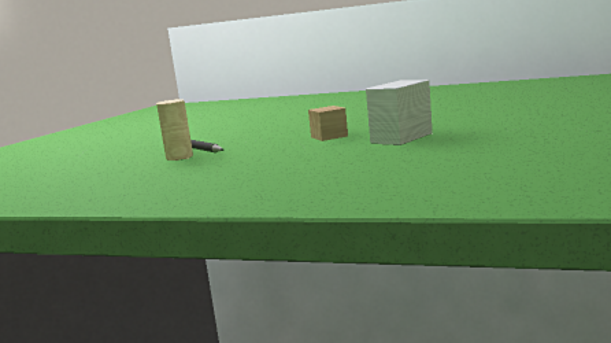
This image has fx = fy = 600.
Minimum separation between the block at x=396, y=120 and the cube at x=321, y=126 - 4.9 centimeters
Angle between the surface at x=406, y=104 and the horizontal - 90°
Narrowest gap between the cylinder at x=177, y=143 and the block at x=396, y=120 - 18.2 centimeters
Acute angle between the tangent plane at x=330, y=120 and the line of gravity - 0°
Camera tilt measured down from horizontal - 13°
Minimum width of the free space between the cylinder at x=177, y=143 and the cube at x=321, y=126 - 12.6 centimeters
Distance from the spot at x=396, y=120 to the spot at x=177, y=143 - 21.8 centimeters
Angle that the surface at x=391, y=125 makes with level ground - 90°
